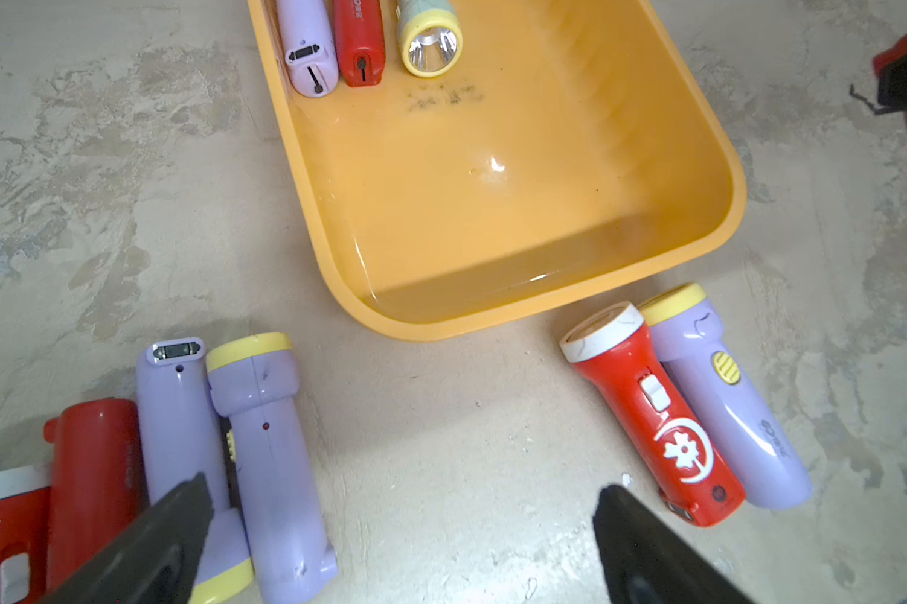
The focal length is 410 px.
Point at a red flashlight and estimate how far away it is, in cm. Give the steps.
Location: (365, 20)
Endpoints: (333, 7), (379, 2)
Apparent size = √((379 − 333)² + (7 − 2)²) = 46 px
Real size ≈ 3.4 cm
Depth = focal length × real size / apparent size = 410 × 3.4 / 46 = 30.3 cm
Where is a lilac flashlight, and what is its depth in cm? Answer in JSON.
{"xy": [732, 410], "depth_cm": 22.7}
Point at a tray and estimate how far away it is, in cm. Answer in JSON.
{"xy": [506, 186], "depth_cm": 29.6}
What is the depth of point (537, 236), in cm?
28.5
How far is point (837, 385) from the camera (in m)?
0.271
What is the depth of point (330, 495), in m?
0.227
